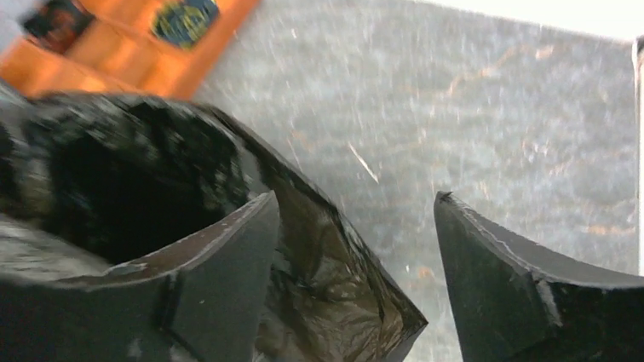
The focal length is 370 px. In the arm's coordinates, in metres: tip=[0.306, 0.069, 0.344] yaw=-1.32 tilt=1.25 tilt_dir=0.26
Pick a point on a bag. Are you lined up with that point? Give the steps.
Bag: pixel (131, 169)
Spot straight below the gripper: (363, 268)
Offset right in the image ≈ -0.176 m
Offset up in the image ≈ 0.055 m
Image right, in the arm's axes = (cos(yaw), sin(yaw)) = (cos(-1.32), sin(-1.32)) = (0.248, -0.969)
Image up, in the arm's axes = (-sin(yaw), cos(yaw)) = (0.969, 0.248)
Move = offset right × image right + offset up × image up = -0.176 × (0.248, -0.969) + 0.055 × (0.969, 0.248) = (0.010, 0.184) m
New position = tip + move = (0.306, 0.069) + (0.010, 0.184) = (0.316, 0.253) m
Distance to move = √(0.010² + 0.184²) = 0.184 m
Lined up (within 0.02 m)? 0.184 ≥ 0.02, so no
